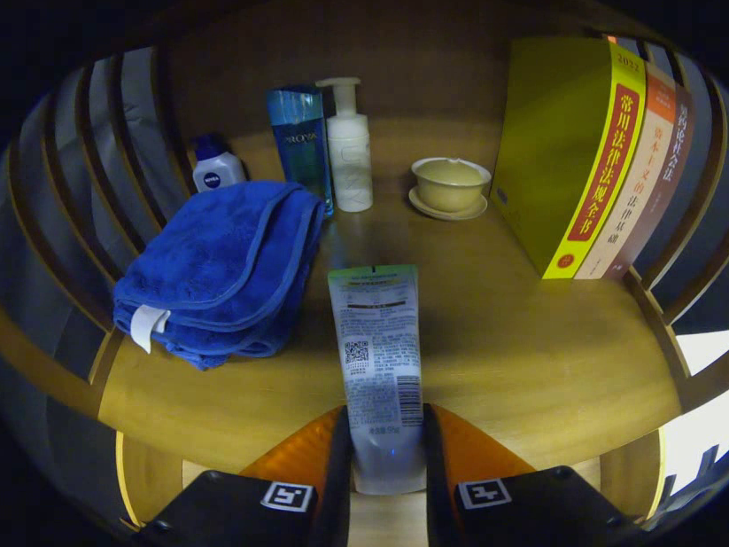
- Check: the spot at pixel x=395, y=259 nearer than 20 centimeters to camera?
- no
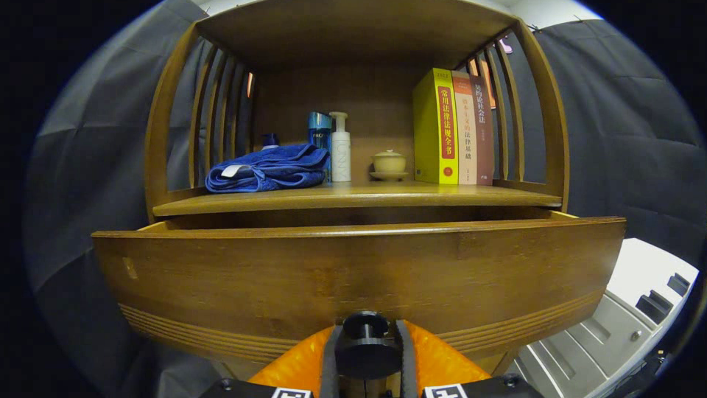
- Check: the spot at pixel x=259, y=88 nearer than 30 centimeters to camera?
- no
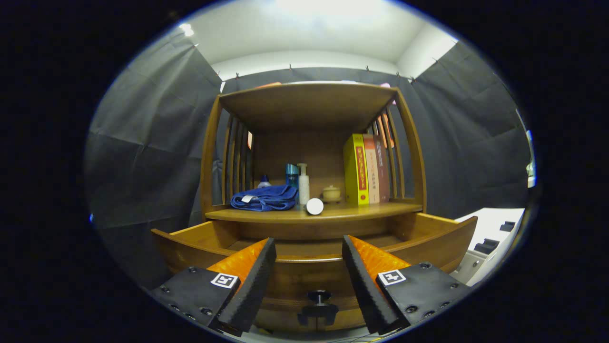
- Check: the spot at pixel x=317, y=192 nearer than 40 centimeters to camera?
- no
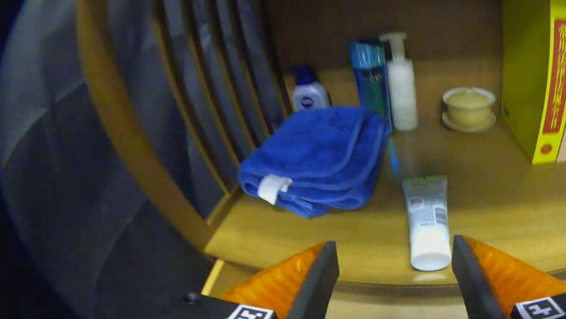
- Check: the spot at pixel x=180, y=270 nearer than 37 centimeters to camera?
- no
